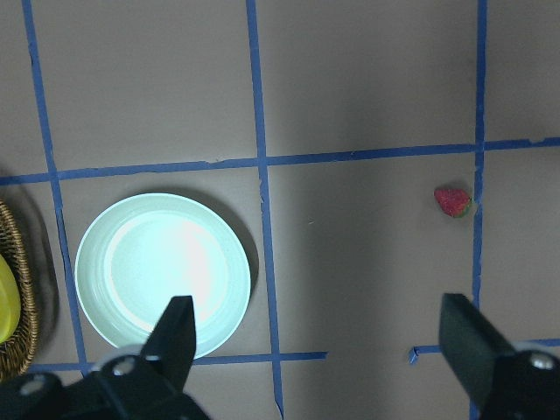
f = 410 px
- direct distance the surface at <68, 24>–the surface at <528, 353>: 50.1 centimeters.
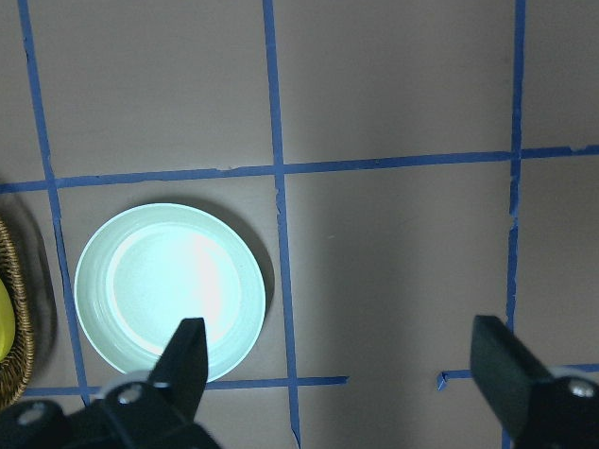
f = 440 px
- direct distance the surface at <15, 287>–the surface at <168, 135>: 21.6 centimeters.
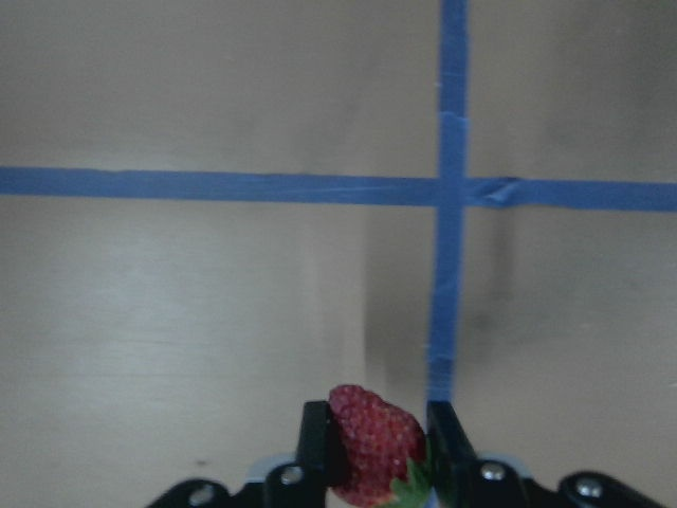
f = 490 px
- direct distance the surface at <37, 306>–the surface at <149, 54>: 10.2 centimeters.
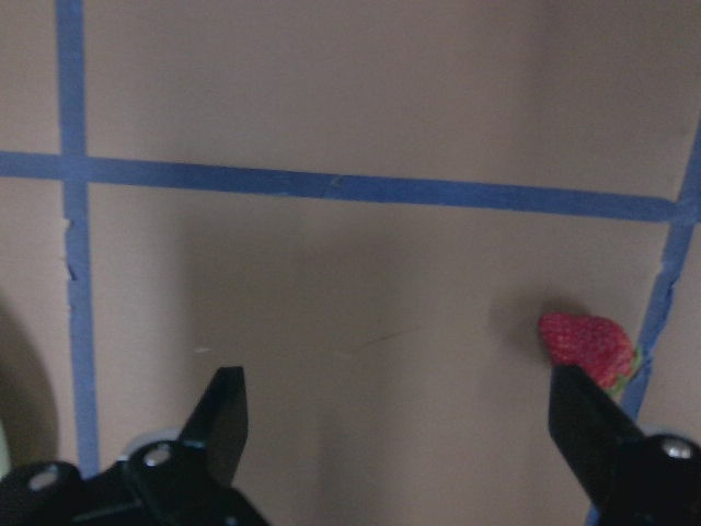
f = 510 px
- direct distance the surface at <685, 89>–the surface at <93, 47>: 21.6 centimeters.
